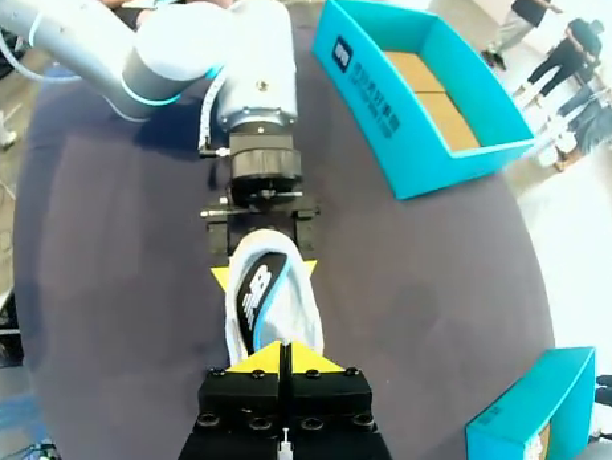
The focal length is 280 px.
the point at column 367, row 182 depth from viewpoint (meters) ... 0.42
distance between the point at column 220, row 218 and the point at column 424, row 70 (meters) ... 0.59
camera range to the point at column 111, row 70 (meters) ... 0.24
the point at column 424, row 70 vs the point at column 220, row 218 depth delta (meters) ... 0.26
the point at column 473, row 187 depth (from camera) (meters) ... 0.47
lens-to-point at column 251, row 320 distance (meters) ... 0.24
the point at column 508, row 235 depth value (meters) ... 0.46
